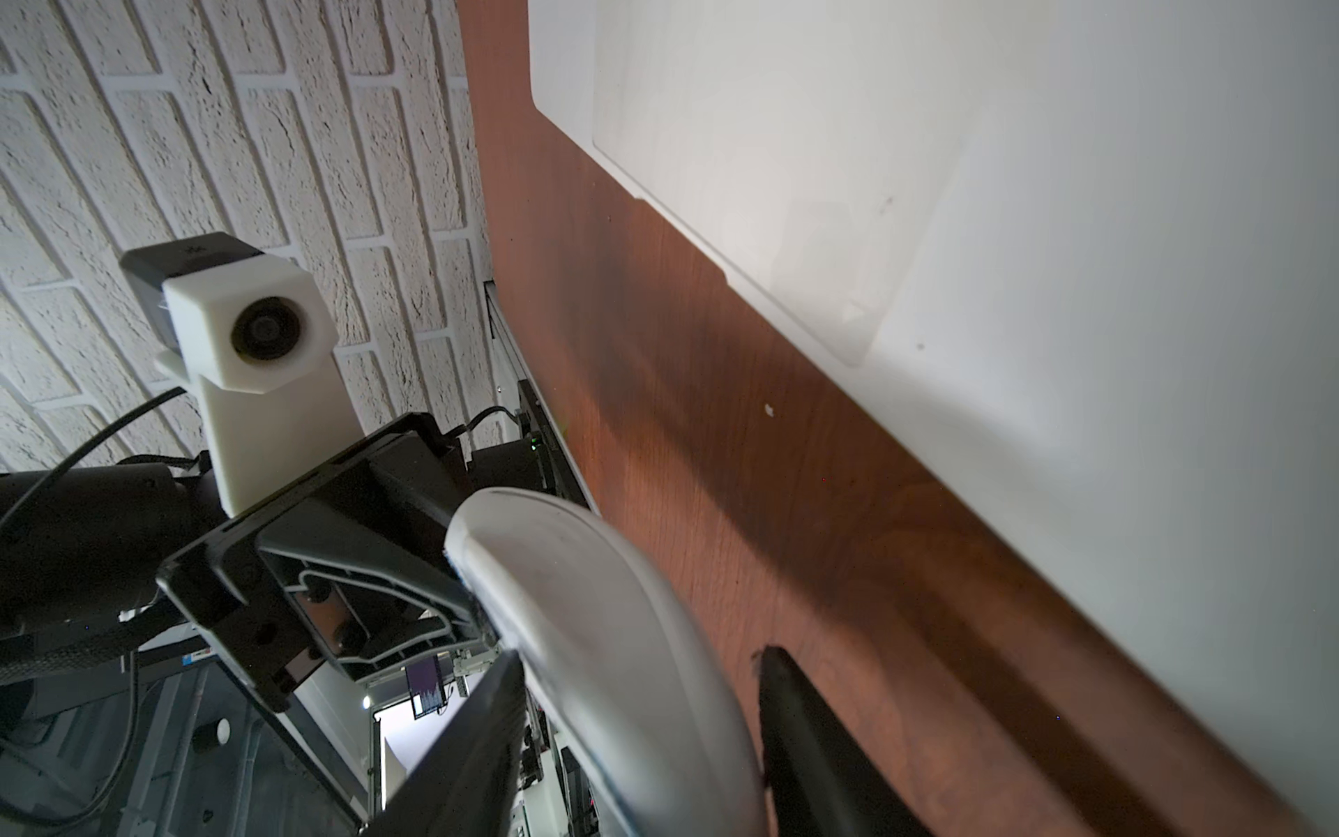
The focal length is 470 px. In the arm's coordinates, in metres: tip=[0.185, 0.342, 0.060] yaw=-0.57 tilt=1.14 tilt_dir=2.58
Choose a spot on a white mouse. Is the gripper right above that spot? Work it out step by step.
White mouse: at (600, 636)
Where the gripper would land: (838, 595)
Error right in the image ≈ -0.002 m
Error up in the image ≈ 0.014 m, after correcting for the viewing angle (in raw pixels, the point is below the landing spot)
Image right, in the arm's axes = (cos(yaw), sin(yaw)) = (cos(-0.57), sin(-0.57)) = (0.842, -0.540)
Image up, in the arm's axes = (-sin(yaw), cos(yaw)) = (0.540, 0.842)
Move = error right · image right + error up · image up = -0.002 · (0.842, -0.540) + 0.014 · (0.540, 0.842) = (0.006, 0.013) m
New position = tip + move = (0.185, 0.342) + (0.006, 0.013) = (0.191, 0.355) m
Length of the move = √(0.006² + 0.013²) = 0.014 m
Lined up (within 0.02 m)? 0.014 < 0.02, so yes
